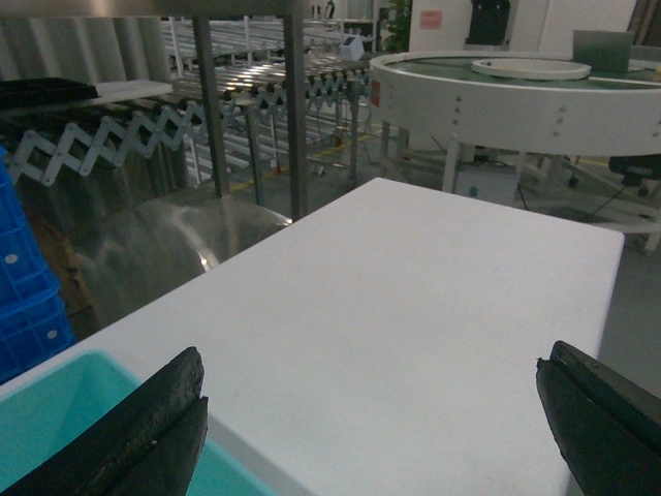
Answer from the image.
[INFO] distance, fingertips to the turquoise blue box (centimeters): 32
